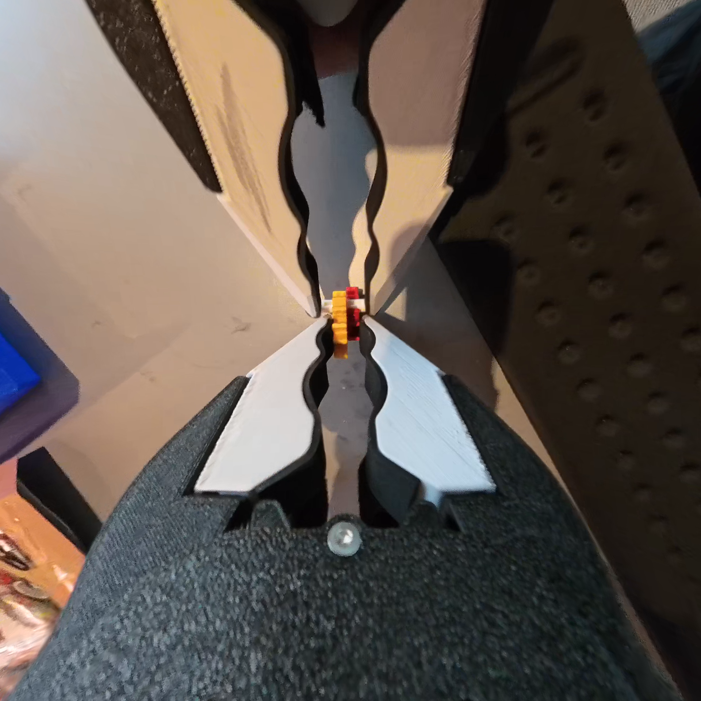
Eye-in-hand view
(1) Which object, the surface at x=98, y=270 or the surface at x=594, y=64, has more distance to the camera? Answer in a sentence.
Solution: Seen from the camera, of the surface at x=98, y=270 and the surface at x=594, y=64 the further one is the surface at x=98, y=270.
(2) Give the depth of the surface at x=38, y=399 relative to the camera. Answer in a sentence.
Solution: The surface at x=38, y=399 appears at a camera distance of 20.3 centimetres.
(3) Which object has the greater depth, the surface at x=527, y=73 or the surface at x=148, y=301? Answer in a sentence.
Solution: Of the surface at x=527, y=73 and the surface at x=148, y=301, the one sitting further away is the surface at x=148, y=301.
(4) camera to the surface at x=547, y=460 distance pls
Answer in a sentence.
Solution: As far as I can tell, the surface at x=547, y=460 is 17.4 centimetres from the camera.
